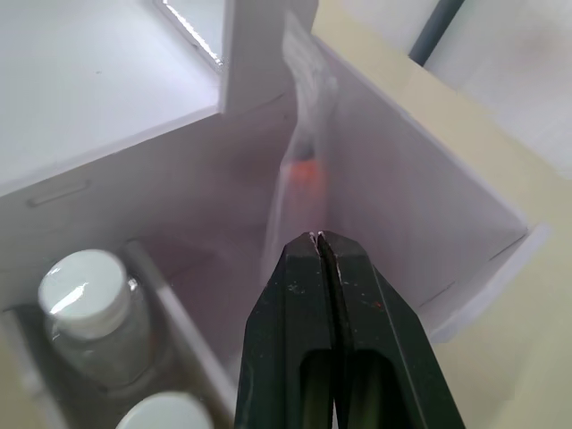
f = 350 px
**How do the spot at pixel <420, 326> and the spot at pixel <440, 246> compare, which is closer to the camera?**
spot at pixel <420, 326>

**How do the spot at pixel <340, 238> and the spot at pixel <20, 183> compare, which is closer to the camera?**
spot at pixel <340, 238>

**How do the spot at pixel <336, 404> and the spot at pixel <67, 341> compare, which is closer to the camera?**
spot at pixel <336, 404>

